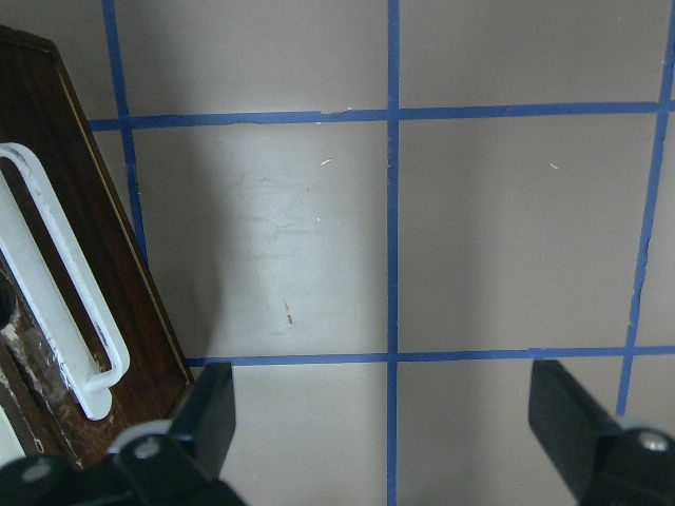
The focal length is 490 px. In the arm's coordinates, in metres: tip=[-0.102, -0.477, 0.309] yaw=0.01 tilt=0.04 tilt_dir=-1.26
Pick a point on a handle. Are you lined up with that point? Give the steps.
Handle: pixel (90, 385)
Spot straight below the gripper: (361, 212)
Error right in the image ≈ -0.181 m
Error up in the image ≈ -0.083 m
Image right, in the arm's axes = (cos(yaw), sin(yaw)) = (cos(0.01), sin(0.01)) = (1.000, 0.010)
Image up, in the arm's axes = (-sin(yaw), cos(yaw)) = (-0.010, 1.000)
Move = error right × image right + error up × image up = -0.181 × (1.000, 0.010) + (-0.083) × (-0.010, 1.000) = (-0.180, -0.085) m
New position = tip + move = (-0.102, -0.477) + (-0.180, -0.085) = (-0.282, -0.562) m
Distance to move = √((-0.180)² + (-0.085)²) = 0.199 m
Lined up (within 0.02 m)? 0.199 ≥ 0.02, so no
